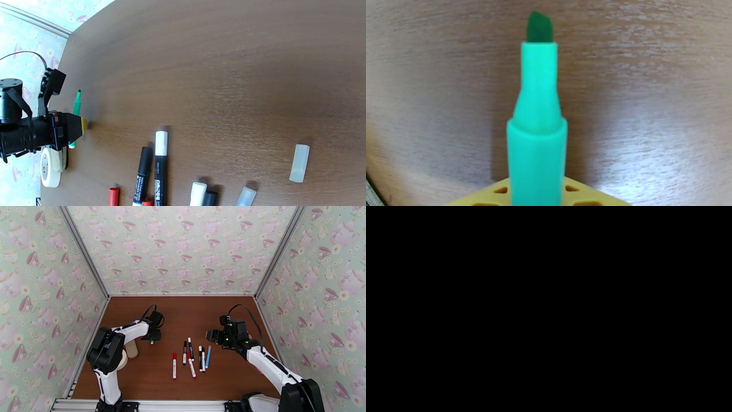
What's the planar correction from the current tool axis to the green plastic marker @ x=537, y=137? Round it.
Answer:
Left: 0 cm; up: 5 cm
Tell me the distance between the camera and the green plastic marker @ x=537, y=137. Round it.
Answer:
5 cm
